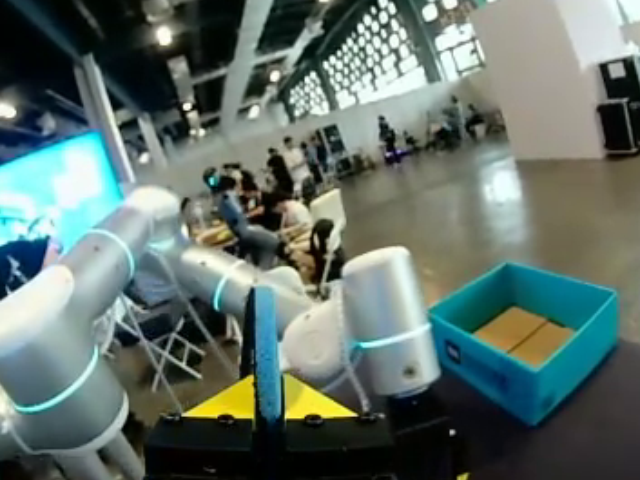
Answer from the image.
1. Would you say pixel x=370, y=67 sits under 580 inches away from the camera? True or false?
true
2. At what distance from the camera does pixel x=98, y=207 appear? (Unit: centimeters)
165.4
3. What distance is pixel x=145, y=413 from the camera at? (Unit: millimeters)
2385
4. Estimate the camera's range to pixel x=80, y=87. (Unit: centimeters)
539.6
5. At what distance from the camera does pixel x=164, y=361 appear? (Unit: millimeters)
2900
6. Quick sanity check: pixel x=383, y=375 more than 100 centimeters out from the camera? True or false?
false
